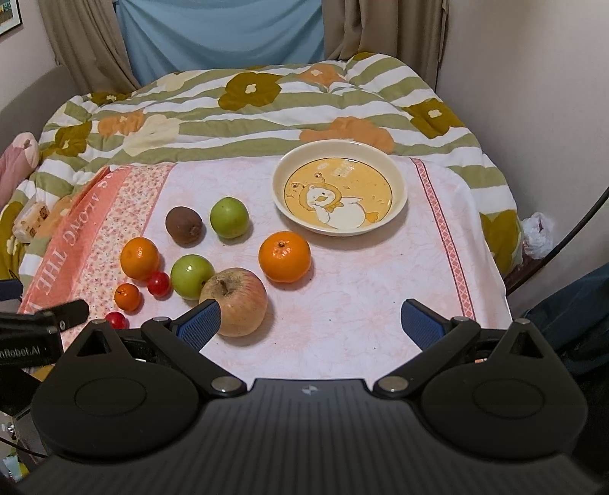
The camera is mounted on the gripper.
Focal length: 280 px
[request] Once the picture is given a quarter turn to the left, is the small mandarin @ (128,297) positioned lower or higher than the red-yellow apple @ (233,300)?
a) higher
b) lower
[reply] b) lower
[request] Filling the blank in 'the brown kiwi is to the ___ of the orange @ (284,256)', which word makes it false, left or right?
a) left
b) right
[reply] b) right
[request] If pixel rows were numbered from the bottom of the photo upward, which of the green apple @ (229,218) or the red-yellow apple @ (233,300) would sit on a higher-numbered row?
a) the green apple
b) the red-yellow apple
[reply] a) the green apple
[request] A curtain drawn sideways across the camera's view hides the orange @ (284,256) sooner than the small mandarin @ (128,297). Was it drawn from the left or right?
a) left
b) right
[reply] b) right
